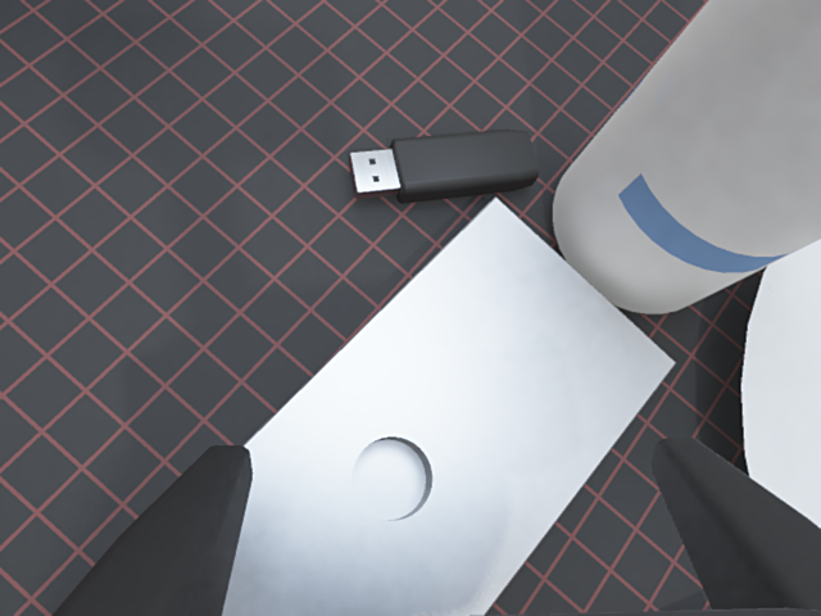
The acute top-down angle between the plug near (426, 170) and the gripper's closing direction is 11°.
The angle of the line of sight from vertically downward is 20°.
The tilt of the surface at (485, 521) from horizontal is 0°.
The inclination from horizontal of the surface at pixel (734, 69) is 90°.
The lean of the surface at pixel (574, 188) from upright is 0°.
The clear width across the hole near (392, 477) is 0.7 inches.
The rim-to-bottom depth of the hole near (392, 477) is 0.3 inches.
